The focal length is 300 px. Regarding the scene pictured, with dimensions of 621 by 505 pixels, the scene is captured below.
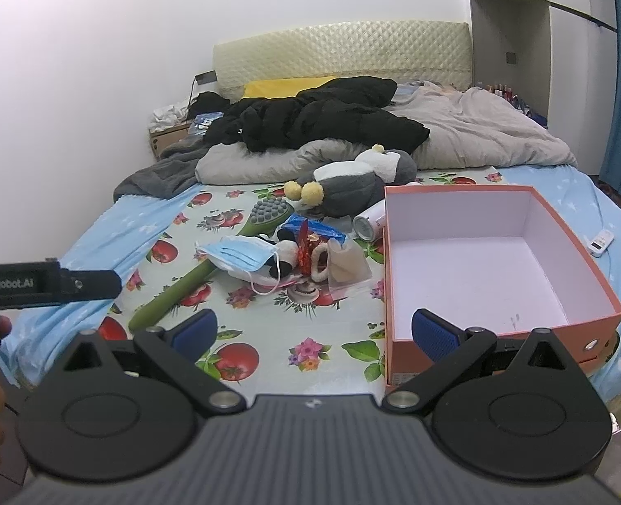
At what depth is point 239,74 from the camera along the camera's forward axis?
187.0 cm

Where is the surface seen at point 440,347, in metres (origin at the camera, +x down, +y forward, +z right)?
(0.035, 0.101, 0.047)

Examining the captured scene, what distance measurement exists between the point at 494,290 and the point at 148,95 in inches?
86.60

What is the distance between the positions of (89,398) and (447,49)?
2322mm

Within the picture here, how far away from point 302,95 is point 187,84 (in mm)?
1444

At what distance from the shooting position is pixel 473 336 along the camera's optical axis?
0.082 meters

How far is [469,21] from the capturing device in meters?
1.462

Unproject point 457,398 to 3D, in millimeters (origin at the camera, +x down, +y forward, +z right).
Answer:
(31, 53, 31)

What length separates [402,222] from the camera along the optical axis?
0.569m

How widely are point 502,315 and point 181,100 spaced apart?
2.325 m

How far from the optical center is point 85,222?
134.4cm

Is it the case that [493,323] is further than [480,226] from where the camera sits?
No

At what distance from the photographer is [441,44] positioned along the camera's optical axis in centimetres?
158.4

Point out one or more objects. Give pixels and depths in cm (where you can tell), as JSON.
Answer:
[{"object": "empty orange box", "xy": [482, 268], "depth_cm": 49.0}, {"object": "green massage brush", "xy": [179, 289], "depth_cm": 54.0}, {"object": "white remote", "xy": [601, 242]}, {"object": "grey plush penguin", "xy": [359, 182], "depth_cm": 63.0}, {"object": "blue face mask", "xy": [240, 252], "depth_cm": 54.9}]

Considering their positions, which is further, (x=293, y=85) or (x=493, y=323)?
(x=293, y=85)

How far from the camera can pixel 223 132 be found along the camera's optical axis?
3.616 feet

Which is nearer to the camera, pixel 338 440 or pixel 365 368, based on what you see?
pixel 338 440

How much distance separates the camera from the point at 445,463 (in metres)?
0.038
